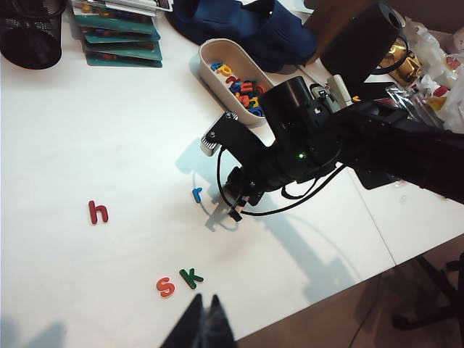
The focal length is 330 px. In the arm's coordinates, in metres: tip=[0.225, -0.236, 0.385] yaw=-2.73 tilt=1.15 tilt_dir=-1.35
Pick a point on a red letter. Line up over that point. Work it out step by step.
Red letter: at (167, 288)
Spot straight below the gripper: below the image
Offset right in the image ≈ 0.062 m
Offset up in the image ≈ 0.102 m
Image right, in the arm's axes = (cos(yaw), sin(yaw)) = (cos(-2.73), sin(-2.73)) = (-0.916, -0.400)
Image up, in the arm's axes = (-sin(yaw), cos(yaw)) = (0.400, -0.916)
Move = offset right * image right + offset up * image up = 0.062 * (-0.916, -0.400) + 0.102 * (0.400, -0.916) = (-0.016, -0.118) m
New position = tip + move = (0.225, -0.236) + (-0.016, -0.118) = (0.209, -0.354) m
Length of the move = sqrt((-0.016)^2 + (-0.118)^2) = 0.119 m
Lined up before the move (within 0.02 m)? 0.119 >= 0.02, so no
